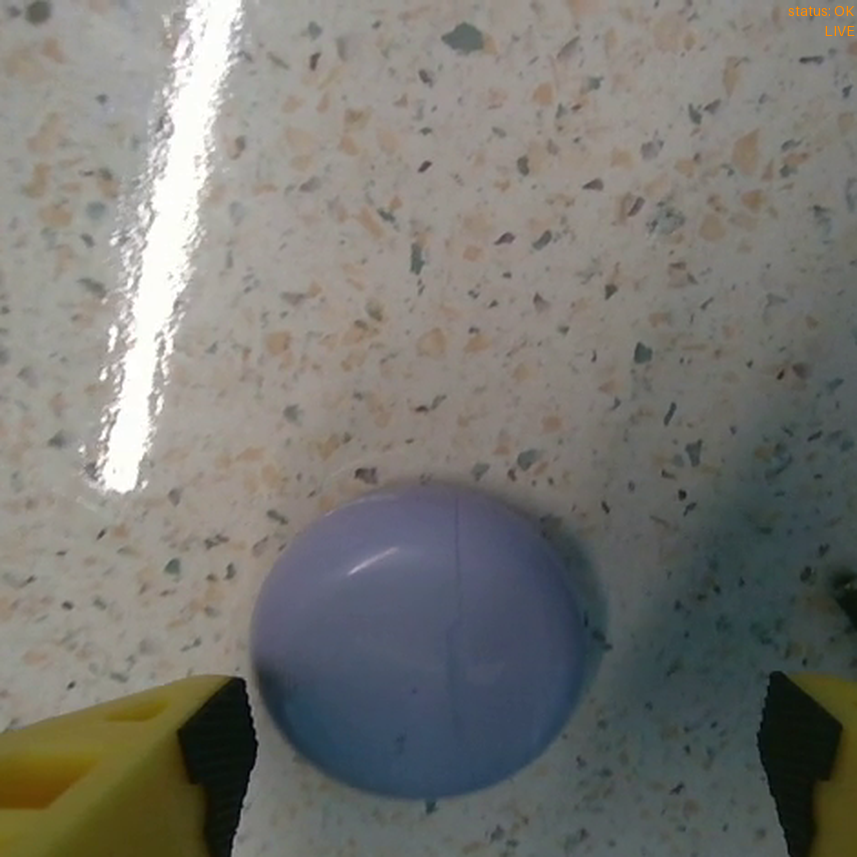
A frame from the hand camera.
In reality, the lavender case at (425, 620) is 4.9 centimeters wide.
